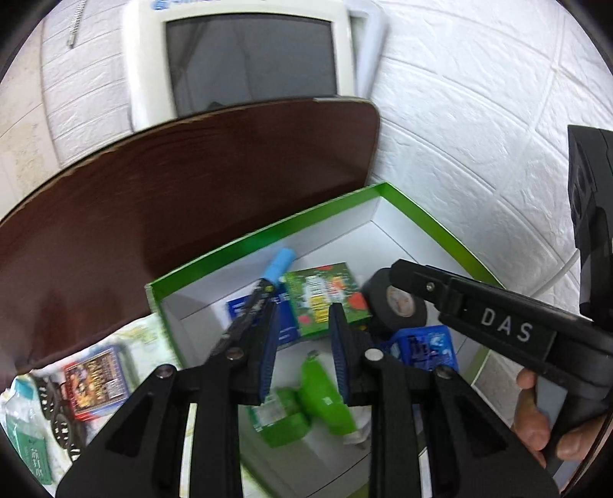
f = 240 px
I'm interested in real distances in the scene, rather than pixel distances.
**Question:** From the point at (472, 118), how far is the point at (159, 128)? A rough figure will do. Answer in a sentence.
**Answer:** In the real scene, the point at (472, 118) and the point at (159, 128) are separated by 20cm, point to point.

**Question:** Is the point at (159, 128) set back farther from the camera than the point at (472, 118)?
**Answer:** Nope

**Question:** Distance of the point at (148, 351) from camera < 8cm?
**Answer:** Nope

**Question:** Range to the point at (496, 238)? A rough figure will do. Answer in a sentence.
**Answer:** The picture puts the point at (496, 238) at a depth of 14cm.

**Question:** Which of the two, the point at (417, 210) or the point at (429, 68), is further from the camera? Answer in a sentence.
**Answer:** Checking the point at (417, 210) against the point at (429, 68), the farther from the camera turns out to be the point at (417, 210).

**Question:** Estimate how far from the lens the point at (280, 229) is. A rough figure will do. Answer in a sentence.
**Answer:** The point at (280, 229) sits 19cm from the camera.

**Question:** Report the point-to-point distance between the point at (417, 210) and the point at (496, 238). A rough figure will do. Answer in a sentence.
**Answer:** A straight line from the point at (417, 210) to the point at (496, 238) would be 8cm long.

